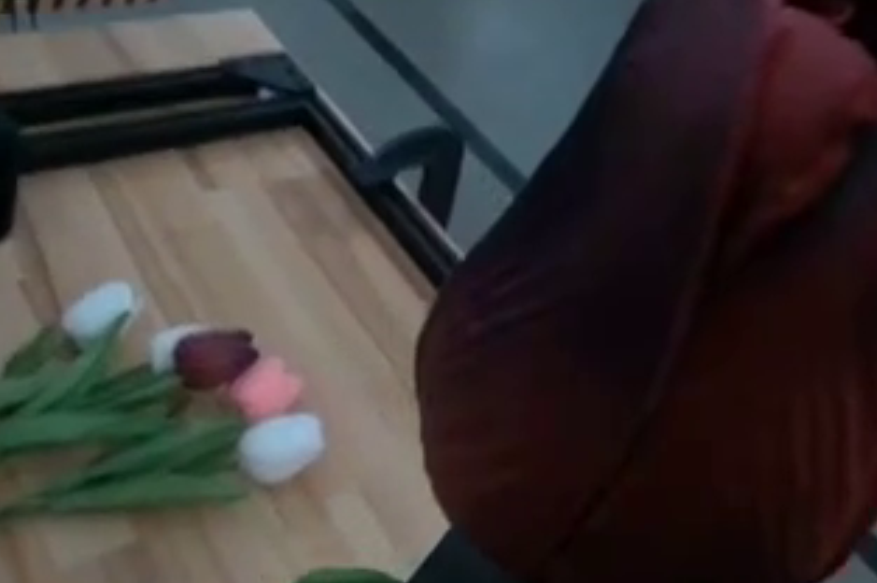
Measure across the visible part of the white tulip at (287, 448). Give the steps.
True size ~ 4.3 cm
Endpoints: (243, 459), (322, 440)
Apparent size = sqrt((322 - 243)**2 + (459 - 440)**2) = 81 px
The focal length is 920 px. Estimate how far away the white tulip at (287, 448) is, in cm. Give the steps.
Distance = focal length * true size / apparent size = 920 * 4.3 / 81 = 48.8 cm
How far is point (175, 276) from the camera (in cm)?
59.5
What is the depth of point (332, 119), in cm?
72.3
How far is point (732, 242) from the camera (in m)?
0.063
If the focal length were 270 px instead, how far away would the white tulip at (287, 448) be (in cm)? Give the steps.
Distance = focal length * true size / apparent size = 270 * 4.3 / 81 = 14.3 cm
